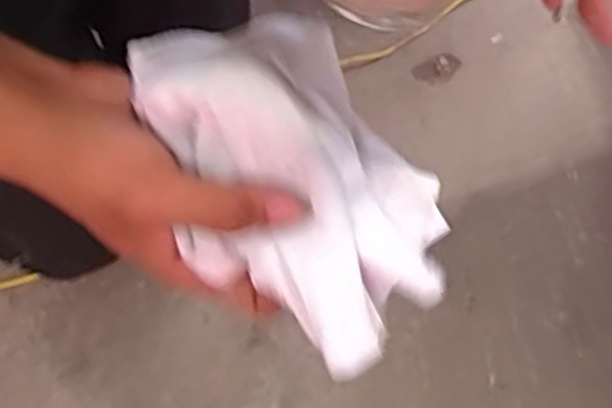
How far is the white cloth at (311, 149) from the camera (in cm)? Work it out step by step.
Opposite edges: (139, 38), (375, 362)
Actual size ≈ 16.8 cm
Apparent size = sqrt((375 - 139)^2 + (362 - 38)^2) = 401 px
Focal length ≈ 760 px
Depth = focal length * actual size / apparent size = 760 * 16.8 / 401 = 31.8 cm
